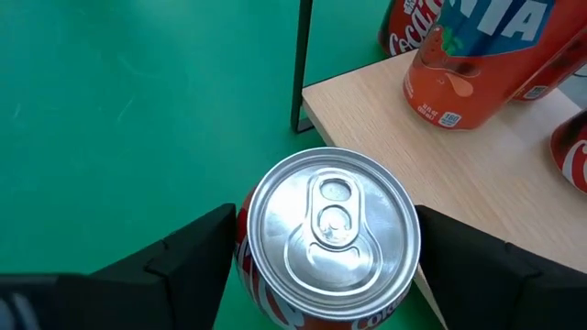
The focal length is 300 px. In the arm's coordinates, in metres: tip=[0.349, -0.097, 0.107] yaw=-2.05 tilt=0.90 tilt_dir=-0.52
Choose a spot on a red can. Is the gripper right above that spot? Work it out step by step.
Red can: pixel (328, 229)
Going straight down, the gripper lands at: (326, 216)
Error right in the picture ≈ -0.003 m
Error up in the picture ≈ -0.013 m
Picture right, in the arm's axes = (cos(yaw), sin(yaw)) = (cos(-2.05), sin(-2.05)) = (-0.461, -0.887)
Picture up, in the arm's axes = (-sin(yaw), cos(yaw)) = (0.887, -0.461)
Move = error right × picture right + error up × picture up = -0.003 × (-0.461, -0.887) + (-0.013) × (0.887, -0.461) = (-0.010, 0.009) m
New position = tip + move = (0.349, -0.097) + (-0.010, 0.009) = (0.339, -0.088) m
Distance to move = √((-0.010)² + 0.009²) = 0.013 m
Lined up (within 0.02 m)? 0.013 < 0.02, so yes
